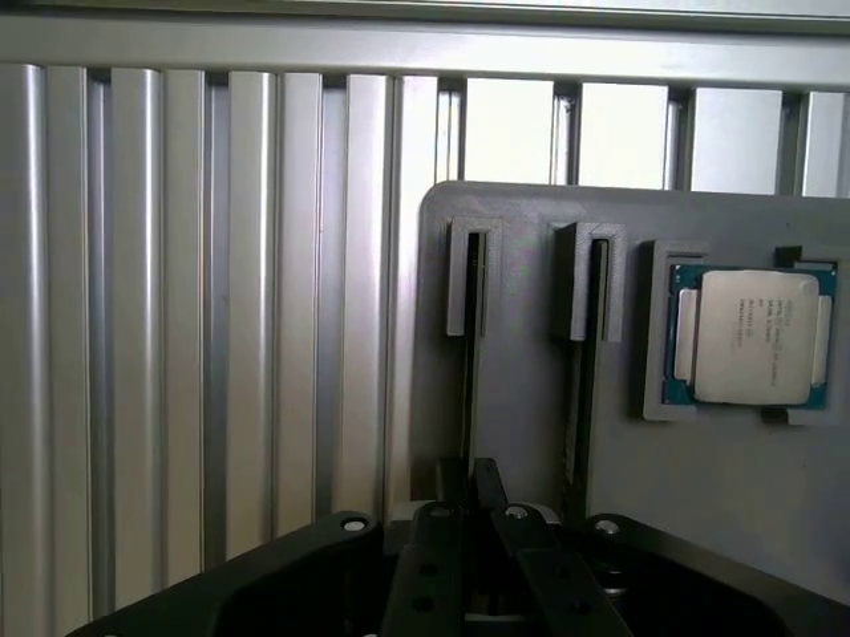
Q1. How wide is the processor chip from the gripper's point of view? No need to be exact. Reply in plain English.
A1. About 5 cm.

Q2. Camera distance of the ram? No need to be exact. Reply in plain English.
A2. I'd say 16 cm.

Q3. Give the depth of the grey holder relative to the camera. No need to be exact. Reply in plain English.
A3. Its depth is about 17 cm.

Q4. How far apart are the grey holder at [531, 219] and the processor chip at [751, 336] in real space, point to point? No need to be exact. Reply in plain English.
A4. Around 8 cm.

